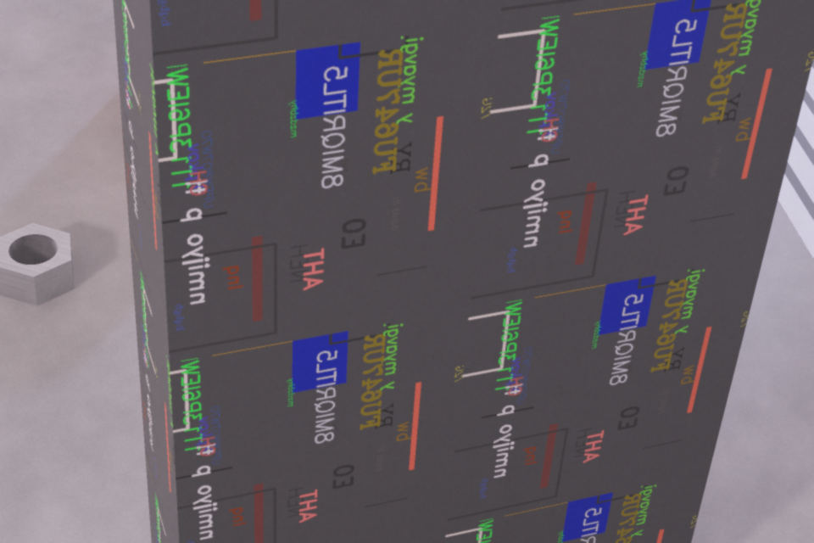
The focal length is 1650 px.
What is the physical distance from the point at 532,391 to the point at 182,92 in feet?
0.55

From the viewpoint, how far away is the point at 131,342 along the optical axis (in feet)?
2.30

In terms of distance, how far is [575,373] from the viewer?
1.689 feet

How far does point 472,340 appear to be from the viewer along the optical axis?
1.609 ft

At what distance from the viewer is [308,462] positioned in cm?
50.2

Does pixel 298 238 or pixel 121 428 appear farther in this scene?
pixel 121 428

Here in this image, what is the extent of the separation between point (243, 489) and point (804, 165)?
5.719ft

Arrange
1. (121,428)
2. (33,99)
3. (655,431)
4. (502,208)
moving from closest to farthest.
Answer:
(502,208), (655,431), (121,428), (33,99)

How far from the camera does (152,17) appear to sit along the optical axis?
0.39 meters

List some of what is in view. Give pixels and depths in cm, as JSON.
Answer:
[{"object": "nut", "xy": [41, 275], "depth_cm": 70.6}]

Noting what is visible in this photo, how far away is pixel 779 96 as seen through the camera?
0.47m

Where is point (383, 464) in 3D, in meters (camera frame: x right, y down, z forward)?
(-0.007, 0.060, 0.514)

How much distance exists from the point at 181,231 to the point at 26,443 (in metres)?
0.26

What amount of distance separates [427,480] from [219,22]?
0.625ft

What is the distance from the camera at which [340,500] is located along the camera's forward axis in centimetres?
51.8

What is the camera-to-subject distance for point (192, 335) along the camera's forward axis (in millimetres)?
454

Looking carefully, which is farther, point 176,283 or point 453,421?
point 453,421

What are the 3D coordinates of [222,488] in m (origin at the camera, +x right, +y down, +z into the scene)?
(-0.056, 0.065, 0.497)
